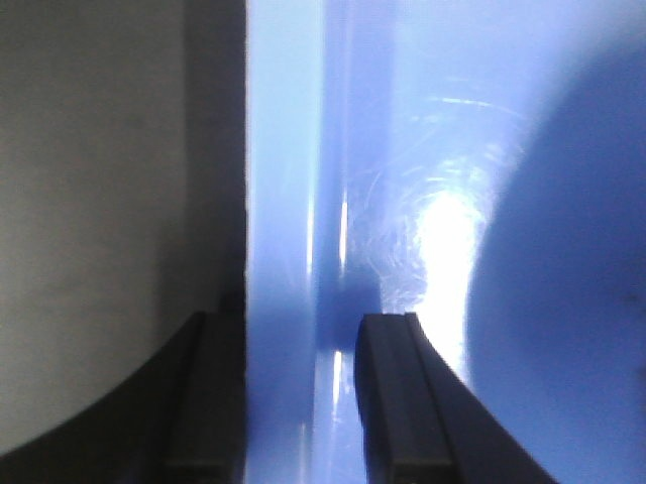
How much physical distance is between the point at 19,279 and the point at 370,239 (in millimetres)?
90

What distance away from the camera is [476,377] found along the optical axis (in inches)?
5.00

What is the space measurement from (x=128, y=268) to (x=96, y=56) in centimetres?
5.3

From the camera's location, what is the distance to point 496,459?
0.226 feet

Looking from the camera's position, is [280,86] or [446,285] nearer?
[280,86]

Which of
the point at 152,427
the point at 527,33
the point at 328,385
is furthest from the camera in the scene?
the point at 328,385

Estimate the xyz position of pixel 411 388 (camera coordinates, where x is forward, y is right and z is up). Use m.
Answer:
(0.085, 0.017, -0.028)

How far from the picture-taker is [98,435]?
2.68 inches

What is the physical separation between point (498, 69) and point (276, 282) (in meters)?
0.072

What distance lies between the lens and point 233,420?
80 millimetres

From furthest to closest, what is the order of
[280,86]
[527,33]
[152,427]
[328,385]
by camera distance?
[328,385], [527,33], [280,86], [152,427]

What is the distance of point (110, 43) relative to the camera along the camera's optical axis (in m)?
0.117

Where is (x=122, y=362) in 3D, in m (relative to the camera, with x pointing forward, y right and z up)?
(0.136, -0.051, -0.037)

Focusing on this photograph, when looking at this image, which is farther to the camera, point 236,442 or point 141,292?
point 141,292

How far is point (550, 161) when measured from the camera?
0.121m

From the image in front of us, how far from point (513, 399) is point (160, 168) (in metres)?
0.107

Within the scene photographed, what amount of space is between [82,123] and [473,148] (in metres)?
0.093

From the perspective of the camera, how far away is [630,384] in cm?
13.9

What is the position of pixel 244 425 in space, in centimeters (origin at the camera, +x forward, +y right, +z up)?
(8.3, -1.1, -3.3)

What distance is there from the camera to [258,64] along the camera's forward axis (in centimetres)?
9.0

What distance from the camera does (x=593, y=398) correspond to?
0.442ft

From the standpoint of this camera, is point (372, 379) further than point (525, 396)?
No

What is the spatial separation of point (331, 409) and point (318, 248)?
0.062m
